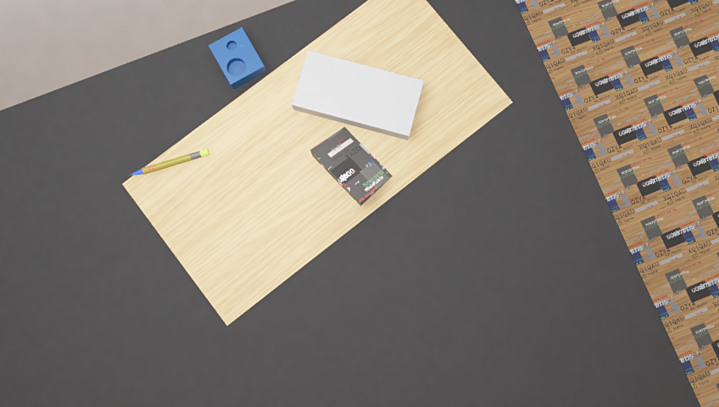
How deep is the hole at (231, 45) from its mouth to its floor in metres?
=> 0.01
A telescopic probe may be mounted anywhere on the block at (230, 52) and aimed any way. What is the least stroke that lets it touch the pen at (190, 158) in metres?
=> 0.10
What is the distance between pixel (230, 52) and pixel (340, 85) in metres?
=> 0.17
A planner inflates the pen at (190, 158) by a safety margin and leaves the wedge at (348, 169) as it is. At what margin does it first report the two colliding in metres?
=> 0.15
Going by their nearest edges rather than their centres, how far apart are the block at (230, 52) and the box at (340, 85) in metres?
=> 0.06
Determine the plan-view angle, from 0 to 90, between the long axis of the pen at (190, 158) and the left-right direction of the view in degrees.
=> 17
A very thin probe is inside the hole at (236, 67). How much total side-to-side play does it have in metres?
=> 0.03
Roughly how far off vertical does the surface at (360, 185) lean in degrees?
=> 57
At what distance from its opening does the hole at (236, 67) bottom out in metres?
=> 0.01
